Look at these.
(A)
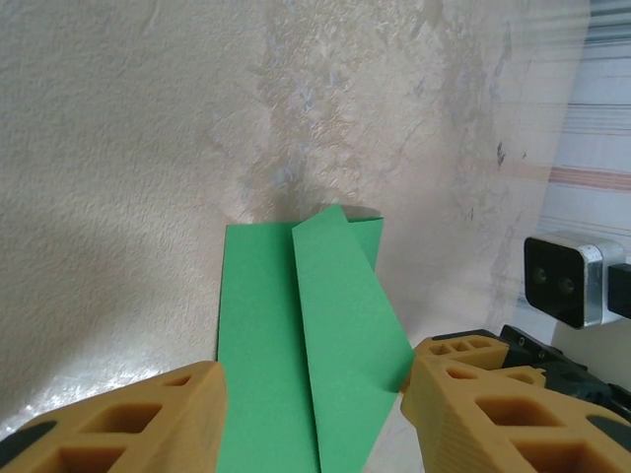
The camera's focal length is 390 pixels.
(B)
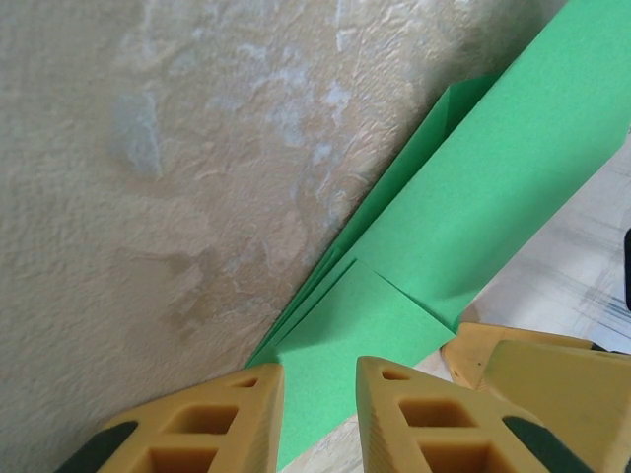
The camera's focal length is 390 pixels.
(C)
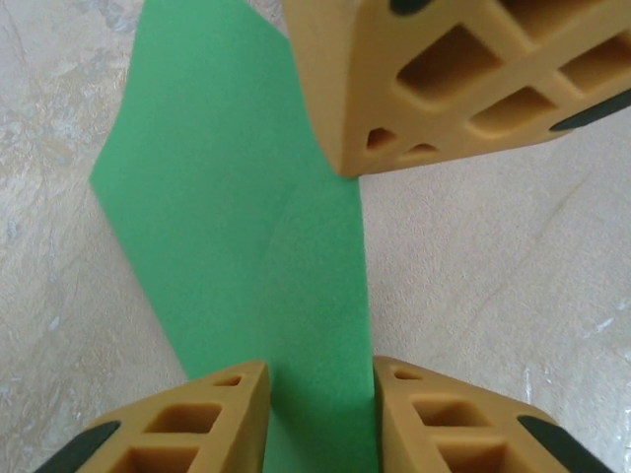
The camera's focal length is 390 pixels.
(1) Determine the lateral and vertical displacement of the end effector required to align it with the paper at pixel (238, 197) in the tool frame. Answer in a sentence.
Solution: Adjust 2.2 centimetres to the left and 3.3 centimetres up.
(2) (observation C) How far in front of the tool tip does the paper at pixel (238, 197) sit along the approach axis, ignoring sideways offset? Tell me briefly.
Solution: About 3.4 centimetres.
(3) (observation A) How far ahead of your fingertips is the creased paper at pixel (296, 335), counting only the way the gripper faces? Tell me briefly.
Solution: Looks like 5.4 centimetres.
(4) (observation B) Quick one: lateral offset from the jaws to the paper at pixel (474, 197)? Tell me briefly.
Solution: 4.7 centimetres to the right or so.
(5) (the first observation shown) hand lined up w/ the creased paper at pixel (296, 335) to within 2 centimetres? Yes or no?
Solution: no
